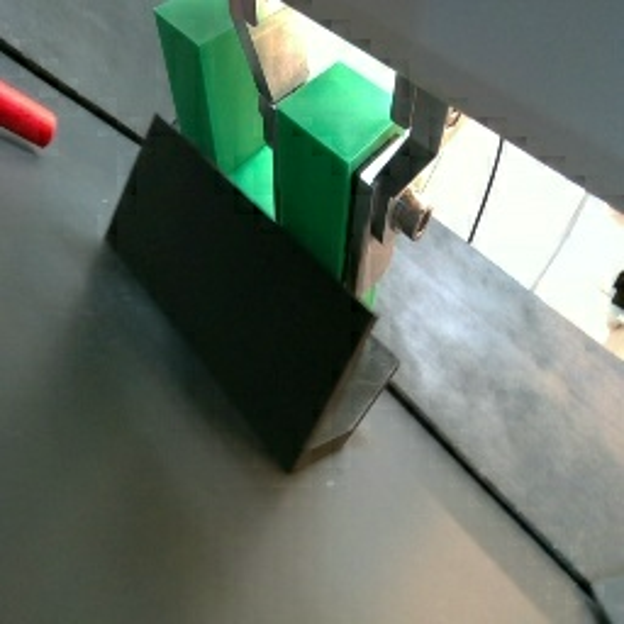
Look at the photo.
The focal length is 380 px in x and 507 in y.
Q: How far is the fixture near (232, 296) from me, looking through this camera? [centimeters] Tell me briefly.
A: The depth of the fixture near (232, 296) is 14.2 centimeters.
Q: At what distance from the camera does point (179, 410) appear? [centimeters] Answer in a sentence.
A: The estimated depth of point (179, 410) from the camera is 11.3 centimeters.
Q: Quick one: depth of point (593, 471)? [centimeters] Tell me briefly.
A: The range from the camera to point (593, 471) is 31.6 centimeters.
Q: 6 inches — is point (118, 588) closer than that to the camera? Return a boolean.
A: True
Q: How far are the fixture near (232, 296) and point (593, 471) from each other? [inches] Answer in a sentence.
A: The segment joining the fixture near (232, 296) and point (593, 471) has a length of 13.3 inches.
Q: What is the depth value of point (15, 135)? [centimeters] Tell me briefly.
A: From the lens, point (15, 135) is about 19.7 centimeters away.
